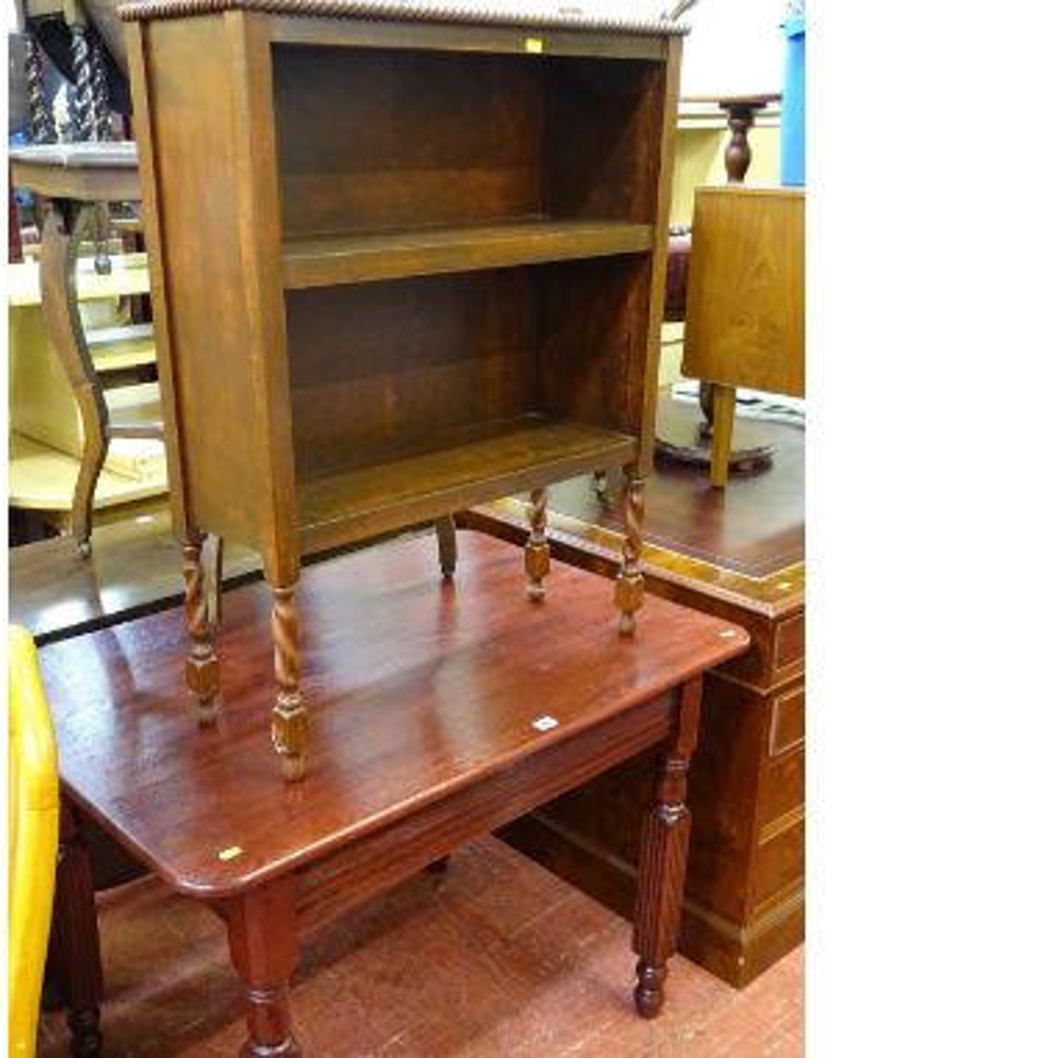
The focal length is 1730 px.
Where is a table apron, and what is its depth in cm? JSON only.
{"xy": [476, 812], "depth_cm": 249.9}
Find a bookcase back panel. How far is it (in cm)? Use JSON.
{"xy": [459, 137], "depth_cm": 269.4}
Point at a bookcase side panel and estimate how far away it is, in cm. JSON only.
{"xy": [220, 267], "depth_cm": 226.4}
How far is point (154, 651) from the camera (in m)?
2.779
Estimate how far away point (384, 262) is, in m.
2.348
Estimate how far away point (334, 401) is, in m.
2.678
